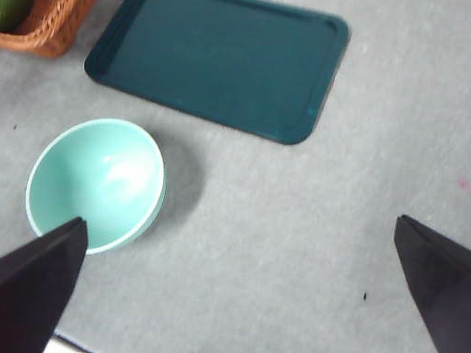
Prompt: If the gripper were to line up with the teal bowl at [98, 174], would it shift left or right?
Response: left

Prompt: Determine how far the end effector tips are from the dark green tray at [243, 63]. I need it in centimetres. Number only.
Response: 34.7

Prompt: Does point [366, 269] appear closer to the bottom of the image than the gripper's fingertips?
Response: yes

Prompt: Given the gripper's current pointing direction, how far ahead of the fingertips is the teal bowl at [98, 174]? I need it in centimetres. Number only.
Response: 26.5

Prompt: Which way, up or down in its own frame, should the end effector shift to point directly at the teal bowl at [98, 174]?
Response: down

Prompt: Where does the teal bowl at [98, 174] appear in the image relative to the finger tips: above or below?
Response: above

